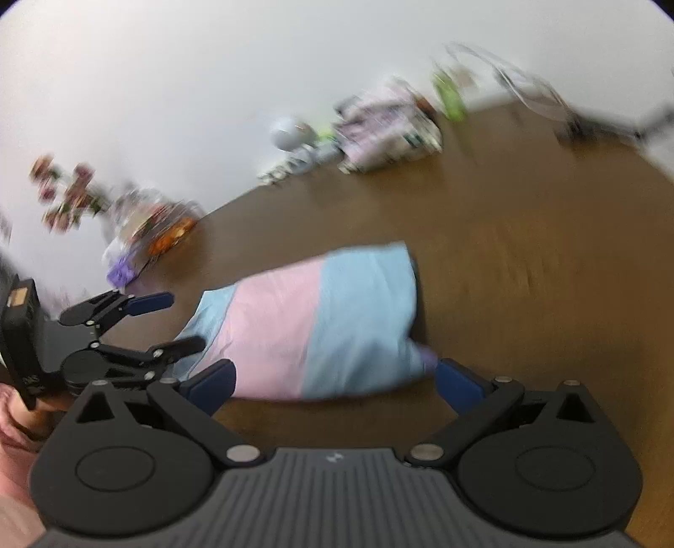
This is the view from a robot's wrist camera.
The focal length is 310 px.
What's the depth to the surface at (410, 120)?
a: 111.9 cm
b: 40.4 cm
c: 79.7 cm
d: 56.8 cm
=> b
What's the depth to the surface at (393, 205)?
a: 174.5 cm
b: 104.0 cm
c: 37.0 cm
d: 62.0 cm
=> c
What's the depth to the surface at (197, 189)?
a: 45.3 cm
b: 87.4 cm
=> b
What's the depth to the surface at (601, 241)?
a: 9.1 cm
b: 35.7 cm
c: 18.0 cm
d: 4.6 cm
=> c
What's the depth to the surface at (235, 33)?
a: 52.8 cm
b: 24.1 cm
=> a
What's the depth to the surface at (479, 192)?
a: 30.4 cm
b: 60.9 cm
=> a
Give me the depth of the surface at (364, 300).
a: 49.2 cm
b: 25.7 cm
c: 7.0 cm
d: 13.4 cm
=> b
